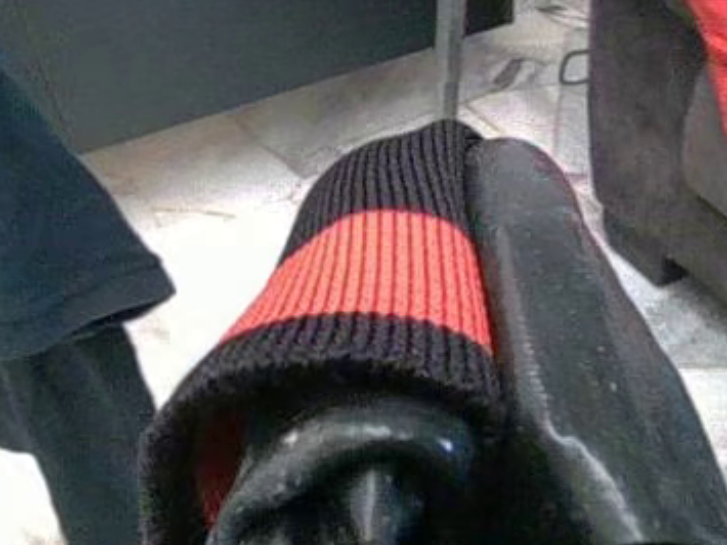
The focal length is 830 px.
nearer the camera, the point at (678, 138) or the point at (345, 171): the point at (345, 171)
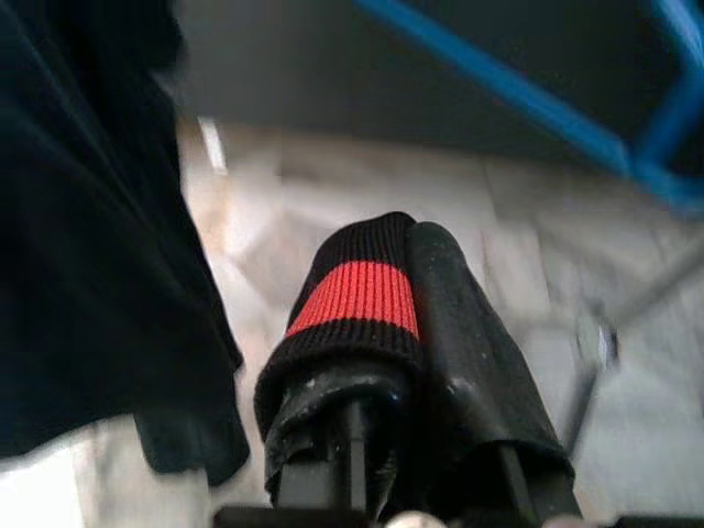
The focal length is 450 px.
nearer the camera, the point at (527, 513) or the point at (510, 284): the point at (527, 513)
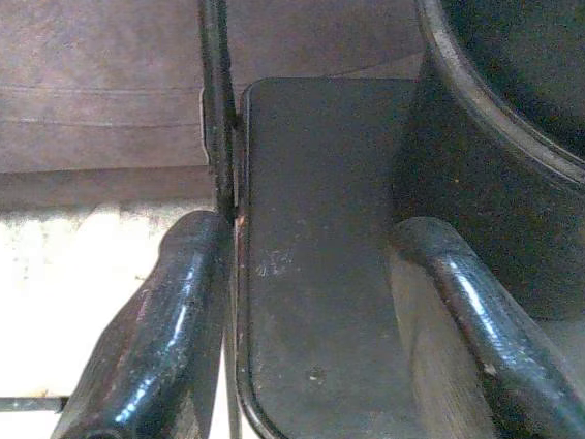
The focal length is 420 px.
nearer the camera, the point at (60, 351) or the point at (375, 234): the point at (375, 234)
